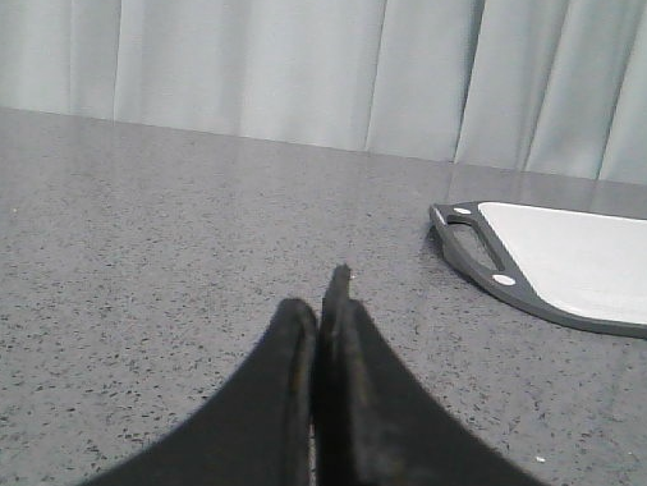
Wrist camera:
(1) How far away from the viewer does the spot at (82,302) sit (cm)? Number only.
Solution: 35.4
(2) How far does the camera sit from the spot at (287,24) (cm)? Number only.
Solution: 73.3
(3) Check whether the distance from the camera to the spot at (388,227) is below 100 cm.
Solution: Yes
